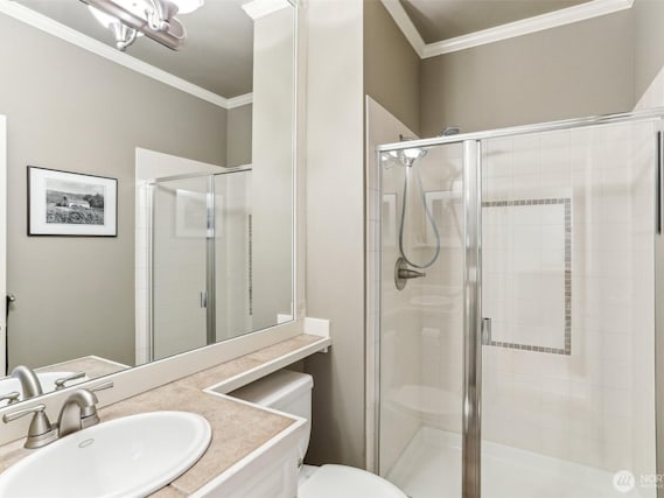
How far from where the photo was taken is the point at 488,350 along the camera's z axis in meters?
1.70

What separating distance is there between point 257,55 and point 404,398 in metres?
1.87

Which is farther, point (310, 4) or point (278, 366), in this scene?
point (310, 4)

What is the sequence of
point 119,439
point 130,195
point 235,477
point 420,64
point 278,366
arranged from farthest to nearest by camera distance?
1. point 420,64
2. point 278,366
3. point 130,195
4. point 119,439
5. point 235,477

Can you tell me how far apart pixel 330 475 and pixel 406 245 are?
1.11 metres

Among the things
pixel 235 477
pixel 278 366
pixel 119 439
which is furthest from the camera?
pixel 278 366

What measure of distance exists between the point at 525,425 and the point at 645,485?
1.55ft

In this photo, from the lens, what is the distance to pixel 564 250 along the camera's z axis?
1.62 meters

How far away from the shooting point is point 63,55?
0.99 meters

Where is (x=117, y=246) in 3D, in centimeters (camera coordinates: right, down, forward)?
(-65, -1, 112)

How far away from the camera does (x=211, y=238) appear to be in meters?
1.45

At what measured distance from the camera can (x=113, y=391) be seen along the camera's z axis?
1.07 m

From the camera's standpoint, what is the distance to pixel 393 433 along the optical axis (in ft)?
6.18

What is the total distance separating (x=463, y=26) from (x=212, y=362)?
2351 mm

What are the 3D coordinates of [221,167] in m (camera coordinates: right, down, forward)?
(-0.44, -0.33, 1.46)

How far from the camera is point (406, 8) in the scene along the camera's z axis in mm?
2030

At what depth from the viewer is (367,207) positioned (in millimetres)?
1699

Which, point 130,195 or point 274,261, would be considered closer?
point 130,195

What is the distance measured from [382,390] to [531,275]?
0.93 m

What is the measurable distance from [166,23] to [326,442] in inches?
74.0

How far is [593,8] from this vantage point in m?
1.94

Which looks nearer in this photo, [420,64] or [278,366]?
[278,366]

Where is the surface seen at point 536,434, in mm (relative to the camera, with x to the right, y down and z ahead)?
(1025, 929, 1743)
